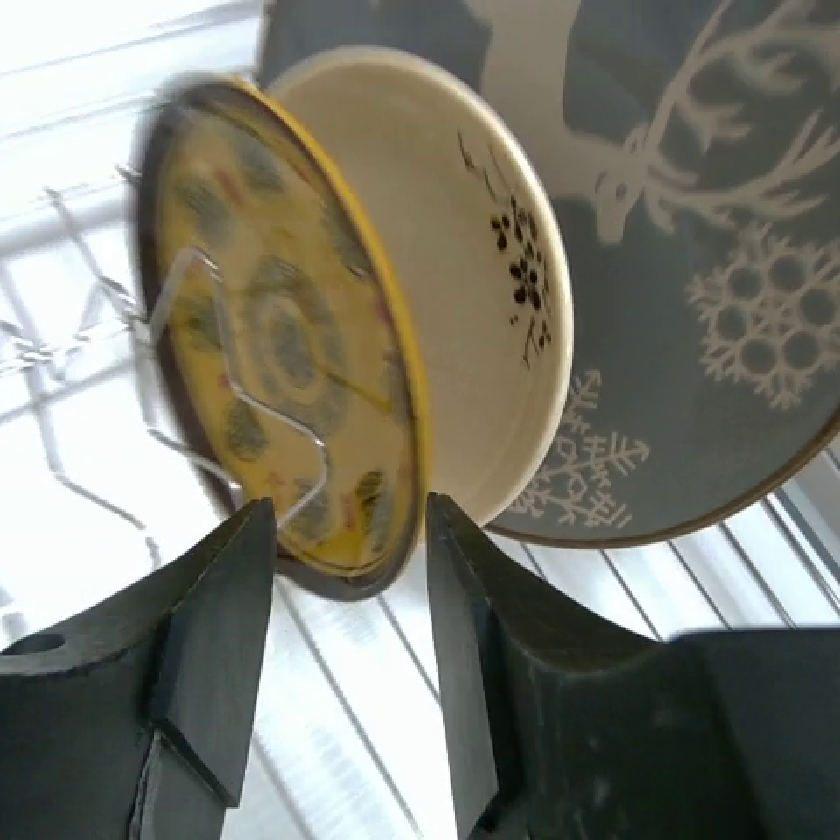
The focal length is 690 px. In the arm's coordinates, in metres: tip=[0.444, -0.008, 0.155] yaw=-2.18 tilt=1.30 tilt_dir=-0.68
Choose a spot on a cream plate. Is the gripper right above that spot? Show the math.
Cream plate: pixel (494, 298)
Spot straight below the gripper: (301, 586)
Offset right in the image ≈ 0.040 m
Offset up in the image ≈ 0.063 m
Image right, in the arm's axes = (cos(yaw), sin(yaw)) = (cos(-2.18), sin(-2.18)) = (-0.572, -0.820)
Image up, in the arm's axes = (-sin(yaw), cos(yaw)) = (0.820, -0.572)
Move = offset right × image right + offset up × image up = 0.040 × (-0.572, -0.820) + 0.063 × (0.820, -0.572) = (0.029, -0.069) m
New position = tip + move = (0.444, -0.008) + (0.029, -0.069) = (0.473, -0.077) m
Length of the move = √(0.029² + (-0.069)²) = 0.075 m
Lined up (within 0.02 m)? 0.075 ≥ 0.02, so no
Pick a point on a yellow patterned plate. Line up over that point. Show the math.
Yellow patterned plate: pixel (275, 350)
Spot straight below the gripper: (301, 586)
Offset right in the image ≈ -0.015 m
Offset up in the image ≈ 0.059 m
Image right, in the arm's axes = (cos(yaw), sin(yaw)) = (cos(-2.18), sin(-2.18)) = (-0.572, -0.820)
Image up, in the arm's axes = (-sin(yaw), cos(yaw)) = (0.820, -0.572)
Move = offset right × image right + offset up × image up = -0.015 × (-0.572, -0.820) + 0.059 × (0.820, -0.572) = (0.057, -0.021) m
New position = tip + move = (0.444, -0.008) + (0.057, -0.021) = (0.501, -0.029) m
Length of the move = √(0.057² + (-0.021)²) = 0.061 m
Lined up to begin with (within 0.02 m)? 0.061 ≥ 0.02, so no
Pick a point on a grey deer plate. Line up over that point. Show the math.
Grey deer plate: pixel (721, 263)
Spot straight below the gripper: (301, 586)
Offset right in the image ≈ 0.087 m
Offset up in the image ≈ 0.059 m
Image right, in the arm's axes = (cos(yaw), sin(yaw)) = (cos(-2.18), sin(-2.18)) = (-0.572, -0.820)
Image up, in the arm's axes = (-sin(yaw), cos(yaw)) = (0.820, -0.572)
Move = offset right × image right + offset up × image up = 0.087 × (-0.572, -0.820) + 0.059 × (0.820, -0.572) = (-0.001, -0.105) m
New position = tip + move = (0.444, -0.008) + (-0.001, -0.105) = (0.443, -0.113) m
Length of the move = √((-0.001)² + (-0.105)²) = 0.105 m
Lined up to begin with (within 0.02 m)? 0.105 ≥ 0.02, so no
